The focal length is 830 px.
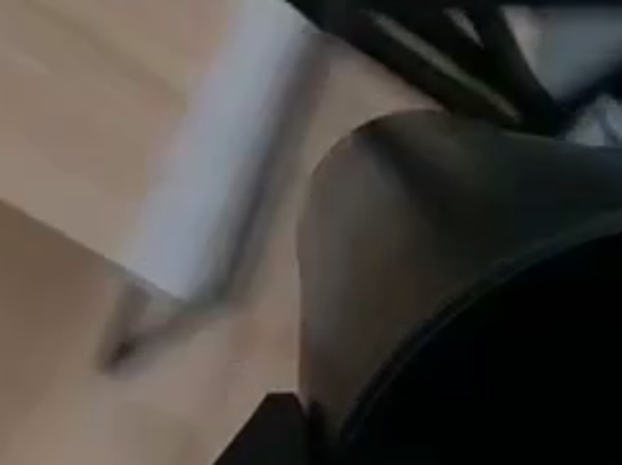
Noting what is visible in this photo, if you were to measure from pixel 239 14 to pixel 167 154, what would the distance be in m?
0.106

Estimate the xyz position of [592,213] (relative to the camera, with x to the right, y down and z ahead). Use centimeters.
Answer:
(2.9, -0.2, 8.8)

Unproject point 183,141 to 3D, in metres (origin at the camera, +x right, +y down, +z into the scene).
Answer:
(-0.065, -0.045, 0.417)

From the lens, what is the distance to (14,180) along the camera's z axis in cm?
35.8

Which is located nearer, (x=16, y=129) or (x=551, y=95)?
(x=16, y=129)

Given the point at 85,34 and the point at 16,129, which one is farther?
the point at 85,34

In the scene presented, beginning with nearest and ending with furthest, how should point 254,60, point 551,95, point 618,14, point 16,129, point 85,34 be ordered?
point 16,129
point 85,34
point 254,60
point 618,14
point 551,95

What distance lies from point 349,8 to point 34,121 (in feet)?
1.345

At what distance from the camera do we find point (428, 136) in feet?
0.580

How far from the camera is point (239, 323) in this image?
572mm

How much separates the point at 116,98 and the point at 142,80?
19 millimetres

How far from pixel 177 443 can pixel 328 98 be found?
31.5cm

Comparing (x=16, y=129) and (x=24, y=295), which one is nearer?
(x=16, y=129)

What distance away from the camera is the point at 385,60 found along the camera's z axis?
738mm

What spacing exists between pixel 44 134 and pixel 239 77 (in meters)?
0.119

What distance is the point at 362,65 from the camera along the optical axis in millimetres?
726

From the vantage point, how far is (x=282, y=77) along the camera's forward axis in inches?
18.49

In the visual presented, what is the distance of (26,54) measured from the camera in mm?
383

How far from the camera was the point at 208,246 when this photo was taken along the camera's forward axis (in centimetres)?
40.3

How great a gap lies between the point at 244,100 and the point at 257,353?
19.8cm

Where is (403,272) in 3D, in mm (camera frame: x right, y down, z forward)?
(11, 5, 102)

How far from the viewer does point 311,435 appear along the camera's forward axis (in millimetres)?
92

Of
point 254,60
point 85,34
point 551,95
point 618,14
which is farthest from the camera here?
point 551,95
